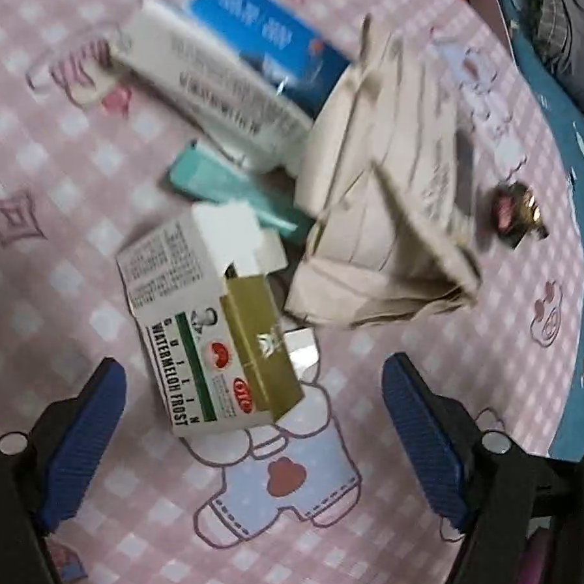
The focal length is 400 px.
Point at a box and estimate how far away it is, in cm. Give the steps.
Location: (203, 307)
Endpoints: (187, 211), (248, 426)
Span in the image = √((248 - 187)² + (426 - 211)²) = 223 px
True span ≈ 7.5 cm
Distance = focal length × true span / span in the image = 400 × 7.5 / 223 = 13.5 cm
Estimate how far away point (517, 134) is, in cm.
28.5
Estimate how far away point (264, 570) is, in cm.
15.5
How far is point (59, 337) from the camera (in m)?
0.144
